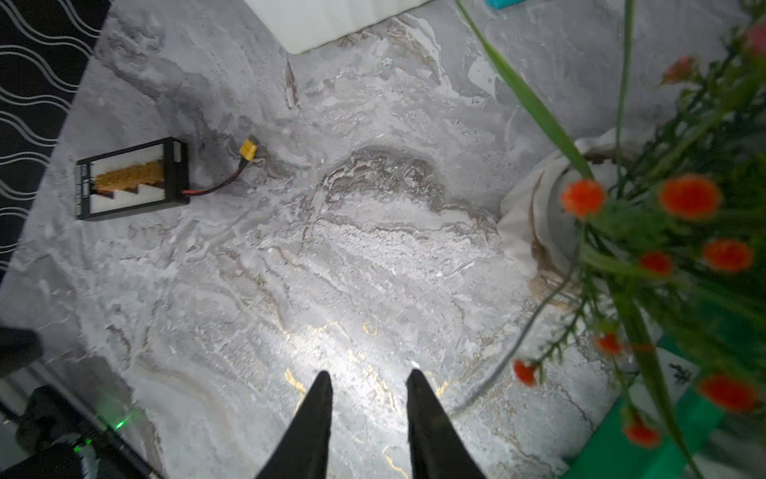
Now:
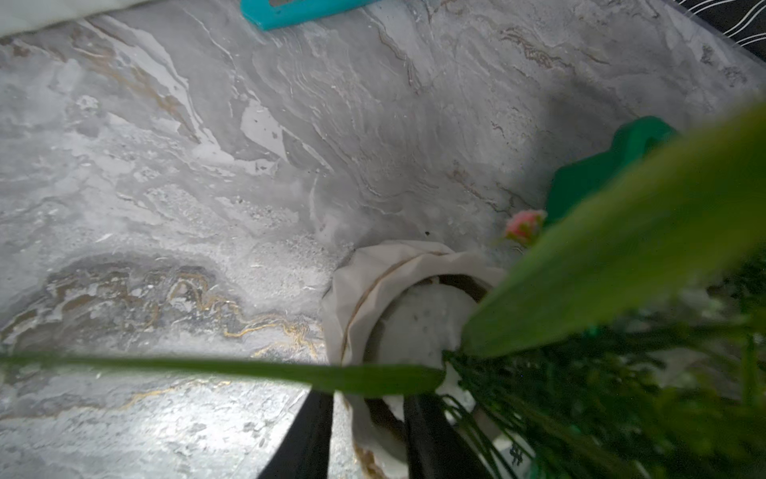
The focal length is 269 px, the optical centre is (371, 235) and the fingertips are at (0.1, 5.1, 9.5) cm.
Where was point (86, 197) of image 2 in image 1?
[376, 112]
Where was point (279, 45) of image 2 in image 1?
[505, 18]
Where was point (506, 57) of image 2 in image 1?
out of view
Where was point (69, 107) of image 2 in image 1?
[378, 64]
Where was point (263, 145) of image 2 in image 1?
[480, 87]
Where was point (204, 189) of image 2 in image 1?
[437, 113]
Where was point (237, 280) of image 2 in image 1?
[444, 174]
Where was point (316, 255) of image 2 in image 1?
[503, 168]
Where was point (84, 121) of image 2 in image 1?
[383, 71]
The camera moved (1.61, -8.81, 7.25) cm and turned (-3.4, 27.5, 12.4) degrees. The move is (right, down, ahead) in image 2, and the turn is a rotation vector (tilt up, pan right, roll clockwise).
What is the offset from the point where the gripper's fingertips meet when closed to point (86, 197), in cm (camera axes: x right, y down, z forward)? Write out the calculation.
Match in image 1: (376, 112)
Lens distortion: small
Corrected for the turn = (376, 112) rotated by (3.4, -27.5, -12.4) degrees = (200, 90)
Parallax in x = 200 - 86 = 114 px
Pixels from centre = 200 - 371 = -171 px
Depth = (focal length · move right - pixels from centre · move ahead) / parallax = (269 · 1.61 - (-171) · 7.25) / 114 = (433.09 - (-1239.75)) / 114 = 1672.84 / 114 = 14.7 cm
Right of the camera ≈ -15.6 cm
Down from the camera ≈ -1.9 cm
Offset = (right, down, depth) - fingertips = (-15.6, -1.9, 14.7) - (0.1, 5.1, 9.5) = (-15.7, -7.0, 5.2) cm
Would the fingertips close on that exact spot? no
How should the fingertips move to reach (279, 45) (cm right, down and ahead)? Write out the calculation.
Match in image 1: (505, 18)
Lens distortion: small, but non-square pixels can throw off triangulation
Estimated depth ≈ 16.7 cm
Right of the camera ≈ -5.8 cm
Down from the camera ≈ -11.0 cm
Offset = (right, down, depth) - fingertips = (-5.8, -11.0, 16.7) - (0.1, 5.1, 9.5) = (-5.9, -16.1, 7.2) cm
Would the fingertips close on that exact spot? no
